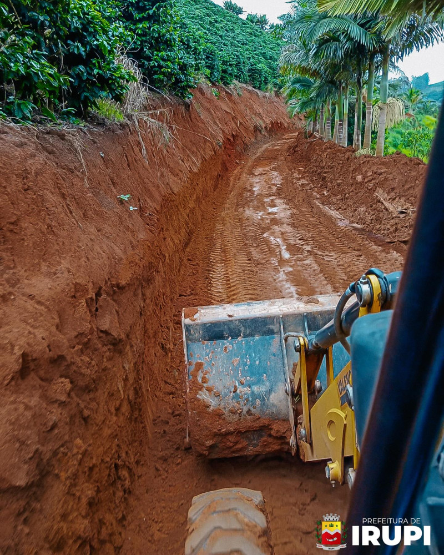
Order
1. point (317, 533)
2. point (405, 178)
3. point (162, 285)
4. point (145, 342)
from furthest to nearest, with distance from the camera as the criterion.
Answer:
point (405, 178), point (162, 285), point (145, 342), point (317, 533)

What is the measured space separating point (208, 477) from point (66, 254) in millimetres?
2576

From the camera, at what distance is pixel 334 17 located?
12.3m

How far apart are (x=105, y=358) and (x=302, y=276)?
152 inches

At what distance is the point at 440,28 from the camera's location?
10.8m

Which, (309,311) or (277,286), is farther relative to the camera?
(277,286)

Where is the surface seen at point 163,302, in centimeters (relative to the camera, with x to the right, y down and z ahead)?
(-88, 38, 552)

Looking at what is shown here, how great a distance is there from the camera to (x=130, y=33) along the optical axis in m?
8.54

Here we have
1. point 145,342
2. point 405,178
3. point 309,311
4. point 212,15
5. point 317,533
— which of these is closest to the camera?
point 317,533

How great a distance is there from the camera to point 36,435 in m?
2.33

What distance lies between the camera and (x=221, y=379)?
352 cm

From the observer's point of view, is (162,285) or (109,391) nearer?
(109,391)

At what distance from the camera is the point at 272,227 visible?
8.71m

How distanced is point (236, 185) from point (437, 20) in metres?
7.15

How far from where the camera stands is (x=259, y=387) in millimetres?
3488

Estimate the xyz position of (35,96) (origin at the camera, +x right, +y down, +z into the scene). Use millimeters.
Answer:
(-2421, -2349, 4754)

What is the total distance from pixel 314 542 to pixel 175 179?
294 inches

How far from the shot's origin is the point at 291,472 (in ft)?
11.3

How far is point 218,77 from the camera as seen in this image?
69.1ft

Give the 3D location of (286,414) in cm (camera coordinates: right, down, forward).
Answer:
(60, 129, 344)

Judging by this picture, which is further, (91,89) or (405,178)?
(405,178)

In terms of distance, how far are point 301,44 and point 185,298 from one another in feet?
50.4

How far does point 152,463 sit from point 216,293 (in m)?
2.95
